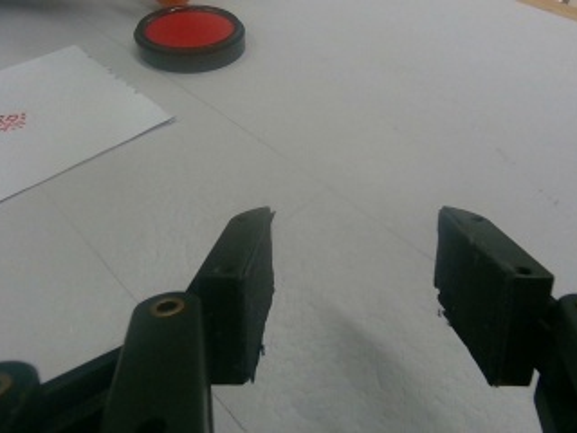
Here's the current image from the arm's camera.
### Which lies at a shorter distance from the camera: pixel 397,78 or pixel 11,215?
Should be pixel 11,215.

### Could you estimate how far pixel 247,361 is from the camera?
It's roughly 78 mm from the lens.

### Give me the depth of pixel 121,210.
Estimated at 172 mm.

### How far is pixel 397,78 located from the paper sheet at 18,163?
Roughly 211 mm in a straight line.

